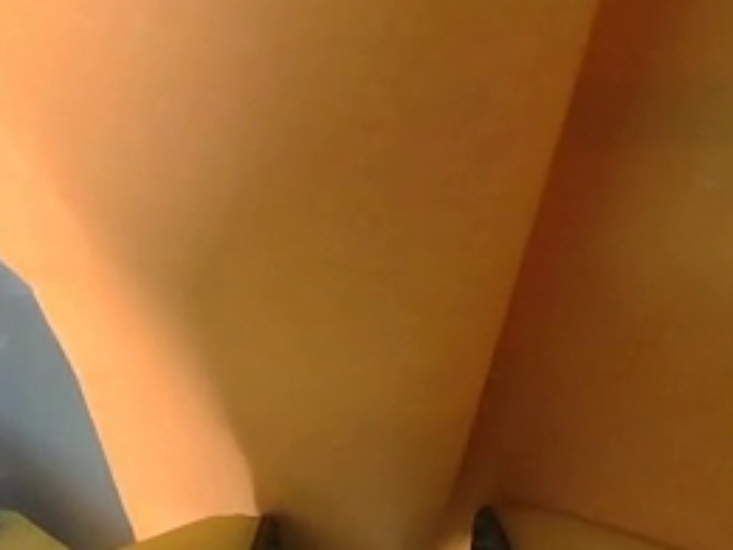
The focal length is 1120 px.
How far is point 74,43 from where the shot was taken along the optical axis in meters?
0.092

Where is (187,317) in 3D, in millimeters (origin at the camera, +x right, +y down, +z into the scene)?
(-15, 3, 95)

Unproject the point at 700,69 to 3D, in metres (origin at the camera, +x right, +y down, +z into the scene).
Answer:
(0.021, -0.013, 0.069)

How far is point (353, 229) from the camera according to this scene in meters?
0.081

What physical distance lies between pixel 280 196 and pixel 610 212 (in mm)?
24

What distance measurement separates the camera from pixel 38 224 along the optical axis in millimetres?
108

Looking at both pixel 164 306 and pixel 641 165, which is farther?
pixel 164 306

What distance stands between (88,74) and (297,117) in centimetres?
2.3

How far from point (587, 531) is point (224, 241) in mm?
35

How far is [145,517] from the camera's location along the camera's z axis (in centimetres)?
12.0

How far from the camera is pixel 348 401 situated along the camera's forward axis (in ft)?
0.293

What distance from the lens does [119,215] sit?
0.096 meters

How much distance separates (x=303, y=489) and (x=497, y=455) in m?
0.017

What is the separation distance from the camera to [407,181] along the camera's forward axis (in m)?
0.078

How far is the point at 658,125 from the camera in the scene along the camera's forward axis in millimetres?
72

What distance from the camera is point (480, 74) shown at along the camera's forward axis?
72 mm

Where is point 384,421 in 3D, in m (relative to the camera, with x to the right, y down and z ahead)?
(0.001, 0.011, 0.089)

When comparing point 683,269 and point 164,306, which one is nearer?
point 683,269

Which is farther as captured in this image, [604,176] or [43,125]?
[43,125]

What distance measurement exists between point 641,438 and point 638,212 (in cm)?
1.7
